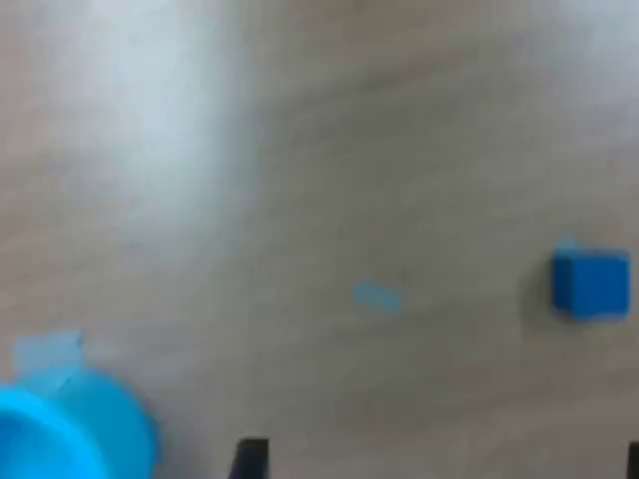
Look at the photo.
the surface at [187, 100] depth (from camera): 29.3 centimetres
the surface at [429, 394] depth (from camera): 29.7 centimetres
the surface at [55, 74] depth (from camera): 29.3 centimetres
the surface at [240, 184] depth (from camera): 29.4 centimetres
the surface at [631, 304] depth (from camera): 29.5 centimetres
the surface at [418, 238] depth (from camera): 29.5 centimetres
